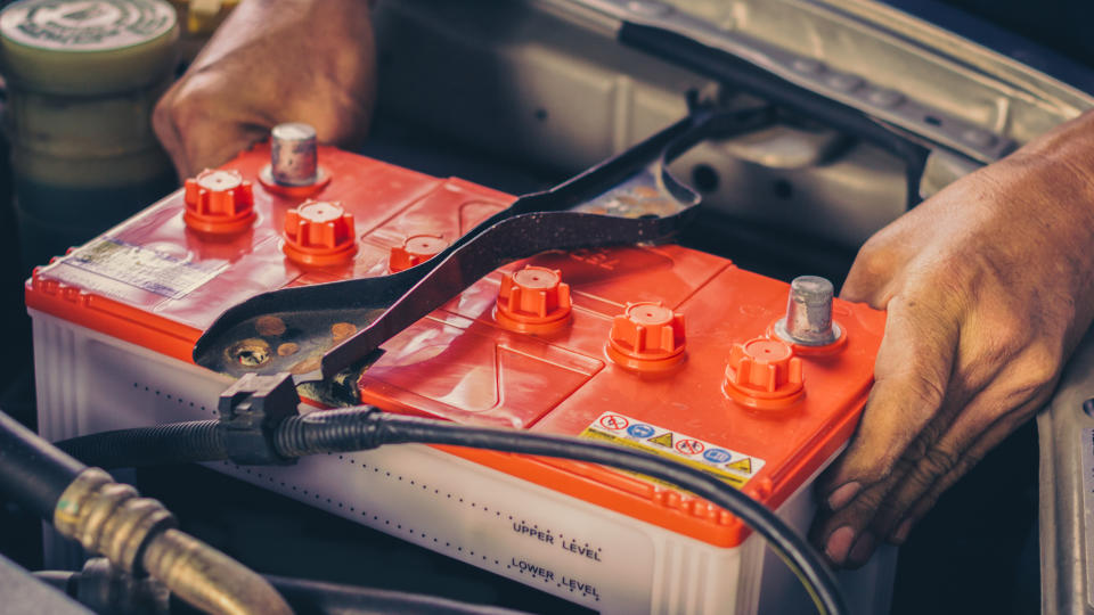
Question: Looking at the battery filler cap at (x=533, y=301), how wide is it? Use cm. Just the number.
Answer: 2.5

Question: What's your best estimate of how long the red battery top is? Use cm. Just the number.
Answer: 29.4

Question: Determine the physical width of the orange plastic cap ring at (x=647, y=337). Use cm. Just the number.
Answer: 2.6

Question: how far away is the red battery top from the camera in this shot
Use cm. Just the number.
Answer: 66.9

